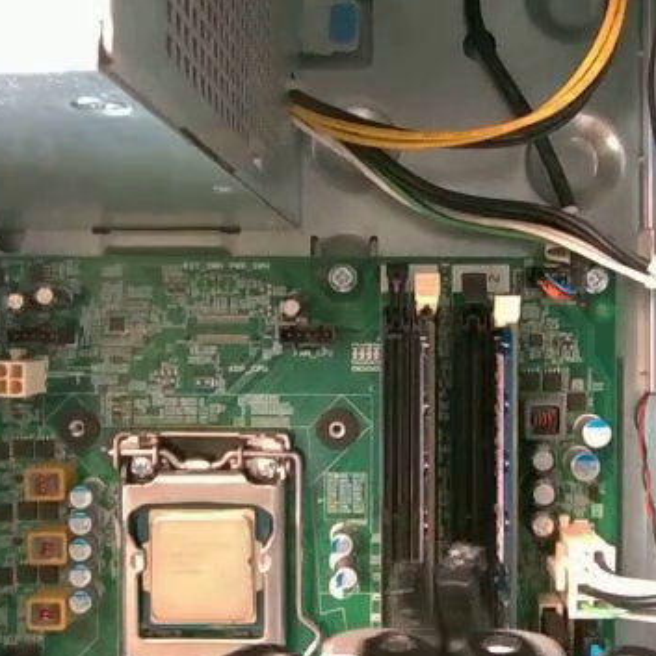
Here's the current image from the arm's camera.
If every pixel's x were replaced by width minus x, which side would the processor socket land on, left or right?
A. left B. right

B.

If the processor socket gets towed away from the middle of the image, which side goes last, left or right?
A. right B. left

A.

